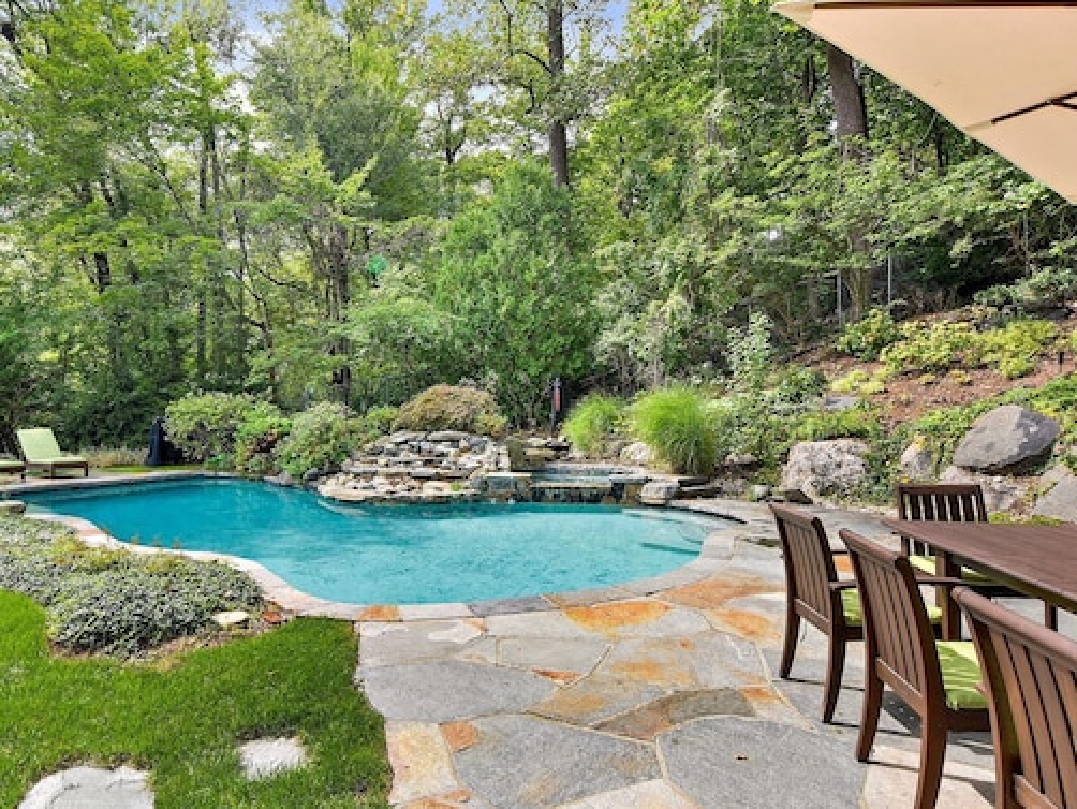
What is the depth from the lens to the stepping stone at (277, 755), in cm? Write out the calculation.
Opposite edges: (240, 763), (306, 749)
Real span across the line of sight: about 22.9 cm
Span in pixels = sqrt((306 - 240)^2 + (763 - 749)^2) = 67 px
Focal length: about 630 px
Depth = focal length * real span / span in pixels = 630 * 22.9 / 67 = 215.3 cm
